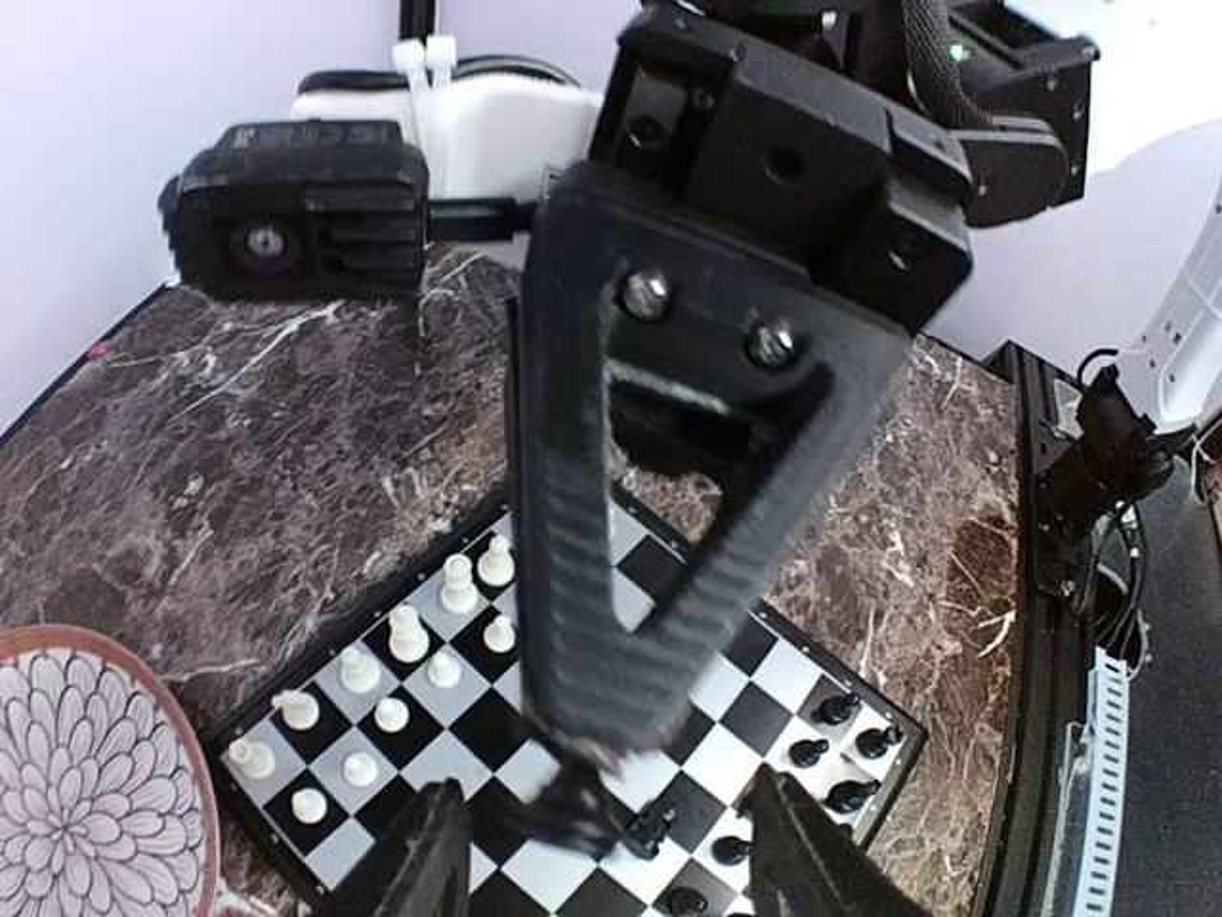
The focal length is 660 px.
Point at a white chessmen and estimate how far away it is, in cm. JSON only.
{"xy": [493, 568], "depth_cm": 33.7}
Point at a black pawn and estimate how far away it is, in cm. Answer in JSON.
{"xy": [804, 753], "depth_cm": 30.0}
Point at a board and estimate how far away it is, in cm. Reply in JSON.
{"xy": [760, 692], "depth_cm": 32.5}
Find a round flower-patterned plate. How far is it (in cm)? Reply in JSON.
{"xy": [107, 807], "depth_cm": 23.2}
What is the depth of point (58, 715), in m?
0.249
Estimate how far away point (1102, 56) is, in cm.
12.7
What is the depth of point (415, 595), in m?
0.328
